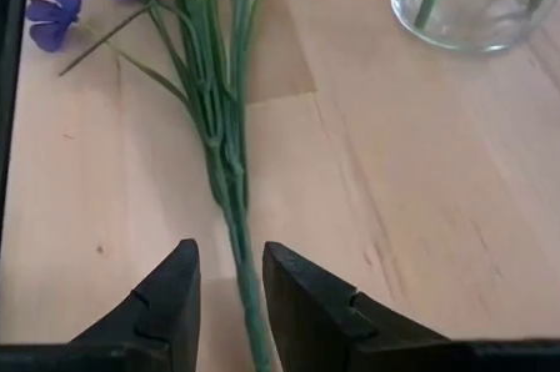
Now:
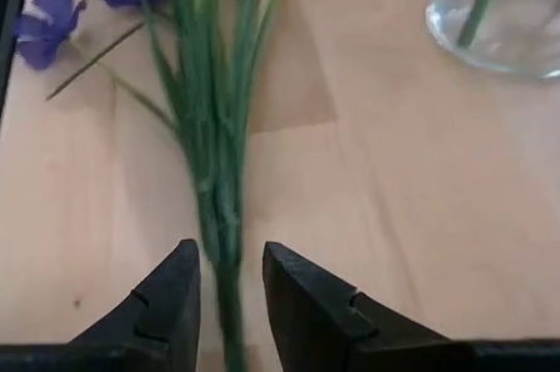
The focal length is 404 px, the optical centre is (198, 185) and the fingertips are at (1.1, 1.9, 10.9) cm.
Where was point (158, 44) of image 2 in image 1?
[163, 25]
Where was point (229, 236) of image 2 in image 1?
[237, 182]
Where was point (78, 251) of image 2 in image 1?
[97, 210]
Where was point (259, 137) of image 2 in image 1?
[252, 107]
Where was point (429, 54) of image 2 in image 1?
[392, 34]
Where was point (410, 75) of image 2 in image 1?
[377, 52]
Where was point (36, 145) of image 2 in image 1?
[52, 118]
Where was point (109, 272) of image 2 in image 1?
[126, 233]
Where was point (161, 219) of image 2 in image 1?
[172, 179]
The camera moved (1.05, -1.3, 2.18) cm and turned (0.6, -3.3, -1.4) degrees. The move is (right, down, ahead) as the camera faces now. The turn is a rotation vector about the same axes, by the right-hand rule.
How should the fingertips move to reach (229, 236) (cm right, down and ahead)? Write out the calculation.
Match in image 1: (237, 182)
Lens distortion: small
Corrected for the turn = (237, 182) rotated by (-0.6, 3.3, 1.4) degrees = (261, 187)
Parallax in y = 187 - 236 = -49 px
Pixels from centre = 187 - 185 = 2 px
Depth = (focal length * move down - pixels from centre * move ahead) / parallax = (404 * (-1.3) - 2 * 2.18) / (-49) = (-525.2 - 4.36) / (-49) = -529.56 / (-49) = 10.8 cm
Right of the camera = (x - centre x) * depth / focal length = (229 - 198) * 10.8 / 404 = 0.8 cm
Down from the camera = (y - centre y) * depth / focal length = (236 - 185) * 10.8 / 404 = 1.4 cm
From the fingertips = (right, down, depth) - fingertips = (0.8, 1.4, 10.8) - (1.1, 1.9, 10.9) = (-0.3, -0.5, -0.1) cm
Is that point where the fingertips would close? yes
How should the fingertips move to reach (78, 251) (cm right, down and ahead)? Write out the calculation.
Match in image 1: (97, 210)
Lens distortion: small
Corrected for the turn = (97, 210) rotated by (-0.6, 3.3, 1.4) degrees = (121, 212)
Parallax in x = 121 - 78 = 43 px
Pixels from centre = 121 - 198 = -77 px
Depth = (focal length * move right - pixels from centre * move ahead) / parallax = (404 * 1.05 - (-77) * 2.18) / 43 = (424.2 - (-167.86)) / 43 = 592.06 / 43 = 13.8 cm
Right of the camera = (x - centre x) * depth / focal length = (78 - 198) * 13.8 / 404 = -4.1 cm
Down from the camera = (y - centre y) * depth / focal length = (251 - 185) * 13.8 / 404 = 2.3 cm
From the fingertips = (right, down, depth) - fingertips = (-4.1, 2.3, 13.8) - (1.1, 1.9, 10.9) = (-5.2, 0.4, 2.9) cm
Is that point where the fingertips would close? no
